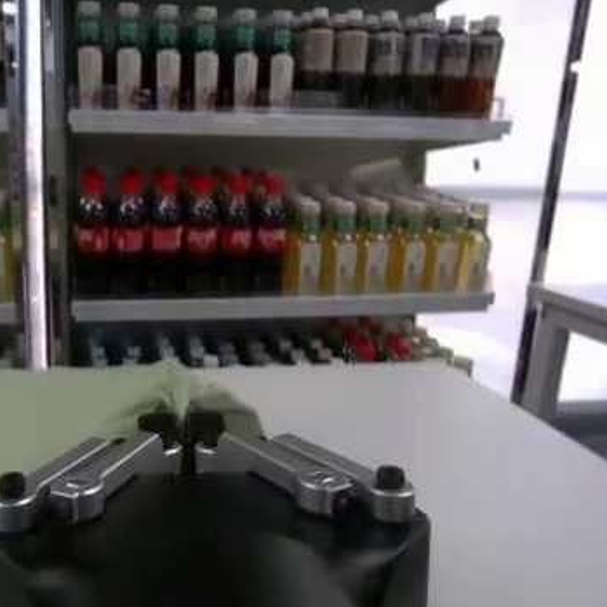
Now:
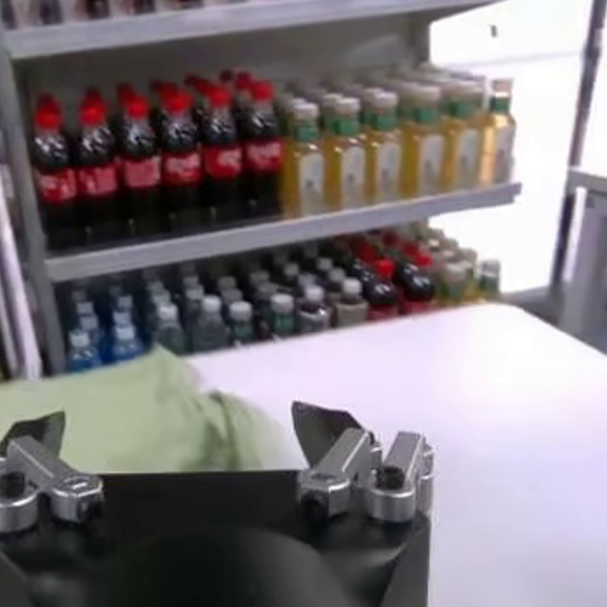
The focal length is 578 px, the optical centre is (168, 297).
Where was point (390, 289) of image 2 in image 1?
hidden
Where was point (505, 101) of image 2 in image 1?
[481, 223]
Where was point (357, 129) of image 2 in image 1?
[353, 228]
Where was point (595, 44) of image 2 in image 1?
[554, 185]
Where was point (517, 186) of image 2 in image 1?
[490, 296]
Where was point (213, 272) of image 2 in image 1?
[215, 335]
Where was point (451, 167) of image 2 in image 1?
[431, 272]
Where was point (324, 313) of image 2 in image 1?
hidden
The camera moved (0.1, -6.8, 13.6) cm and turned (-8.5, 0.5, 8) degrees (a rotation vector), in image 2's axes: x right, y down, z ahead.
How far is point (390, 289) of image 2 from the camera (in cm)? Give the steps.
In image 1: hidden, so can't triangulate
Estimated depth ≈ 106.9 cm
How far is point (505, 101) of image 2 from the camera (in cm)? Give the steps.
In image 1: (481, 223)
Lens distortion: small
With the camera's turn undone = (481, 223) rotated by (8.5, -0.5, -8) degrees = (466, 90)
Parallax in x = 466 - 505 = -39 px
Pixels from centre = 466 - 168 = 298 px
Depth = (focal length * move right - pixels from centre * move ahead) / parallax = (578 * 0.1 - 298 * 13.6) / (-39) = (57.8 - 4052.8) / (-39) = -3995 / (-39) = 102.4 cm
